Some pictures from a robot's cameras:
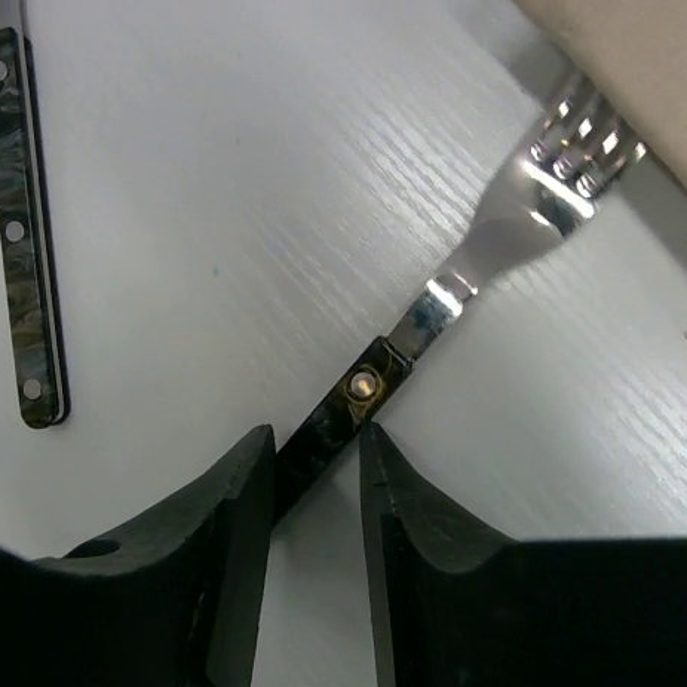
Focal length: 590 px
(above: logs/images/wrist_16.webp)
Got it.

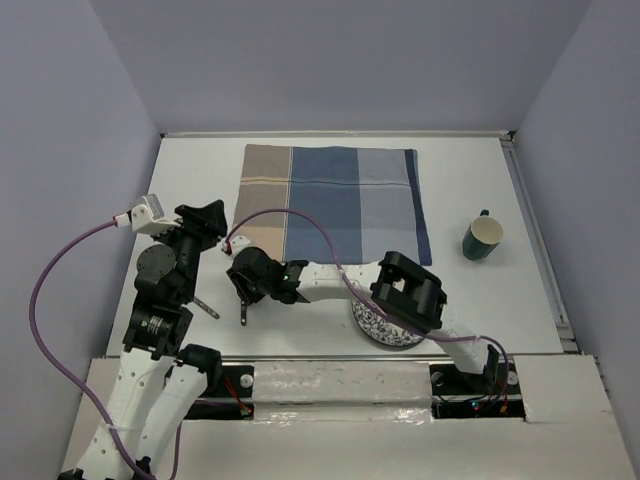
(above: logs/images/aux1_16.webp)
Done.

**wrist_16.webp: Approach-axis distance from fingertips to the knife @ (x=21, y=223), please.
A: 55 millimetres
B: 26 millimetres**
A

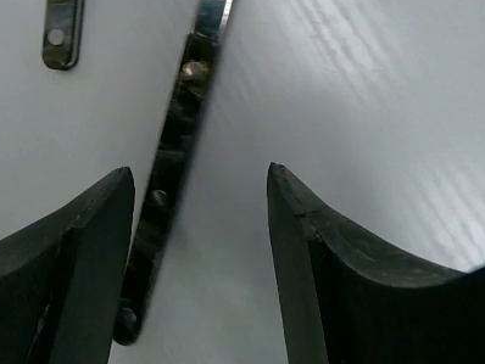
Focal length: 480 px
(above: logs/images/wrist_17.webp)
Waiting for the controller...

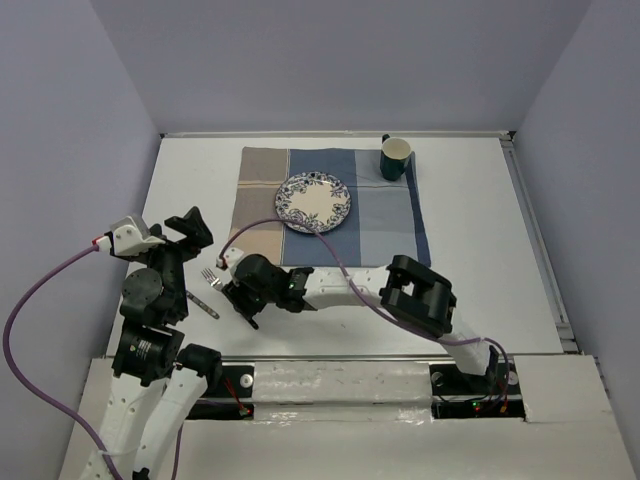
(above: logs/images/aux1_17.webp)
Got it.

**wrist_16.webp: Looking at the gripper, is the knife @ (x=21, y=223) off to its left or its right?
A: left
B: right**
A

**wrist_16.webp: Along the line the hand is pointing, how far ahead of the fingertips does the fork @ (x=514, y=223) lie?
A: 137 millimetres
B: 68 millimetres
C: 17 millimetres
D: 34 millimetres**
D

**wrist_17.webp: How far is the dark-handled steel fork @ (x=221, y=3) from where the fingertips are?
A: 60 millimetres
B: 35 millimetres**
A

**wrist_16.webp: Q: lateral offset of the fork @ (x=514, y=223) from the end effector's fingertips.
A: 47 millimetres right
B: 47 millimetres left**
A

